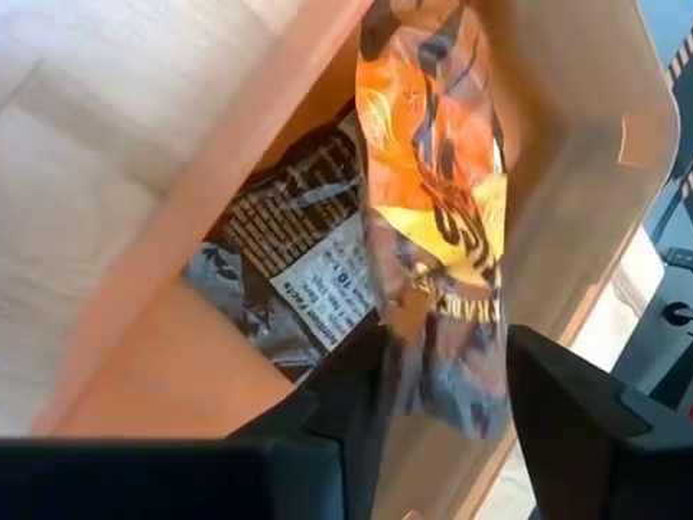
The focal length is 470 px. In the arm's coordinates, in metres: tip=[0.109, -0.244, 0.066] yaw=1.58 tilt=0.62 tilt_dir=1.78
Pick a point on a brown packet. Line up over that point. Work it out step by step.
Brown packet: pixel (277, 265)
Where the gripper would land: (327, 279)
Offset right in the image ≈ -0.016 m
Offset up in the image ≈ 0.007 m
Image right, in the arm's axes = (cos(yaw), sin(yaw)) = (cos(1.58), sin(1.58)) = (-0.009, 1.000)
Image up, in the arm's axes = (-sin(yaw), cos(yaw)) = (-1.000, -0.009)
Move = offset right × image right + offset up × image up = -0.016 × (-0.009, 1.000) + 0.007 × (-1.000, -0.009) = (-0.007, -0.016) m
Goal = tip + move = (0.109, -0.244) + (-0.007, -0.016) = (0.102, -0.260) m
Distance to move = √((-0.007)² + (-0.016)²) = 0.017 m
Lined up before moving (within 0.02 m)? 0.017 < 0.02, so yes
